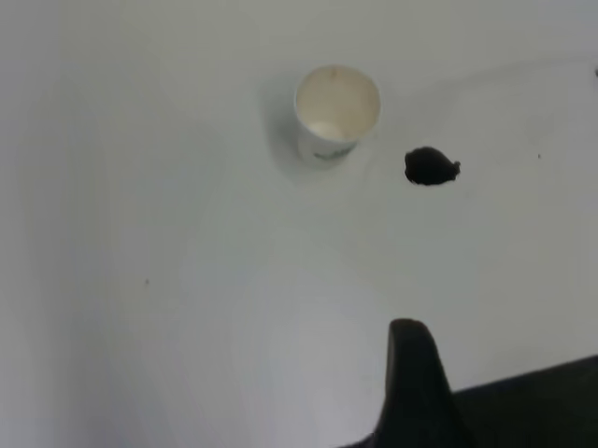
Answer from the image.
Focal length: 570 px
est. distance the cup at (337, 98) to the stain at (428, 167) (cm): 15
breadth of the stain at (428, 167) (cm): 5
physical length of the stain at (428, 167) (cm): 7
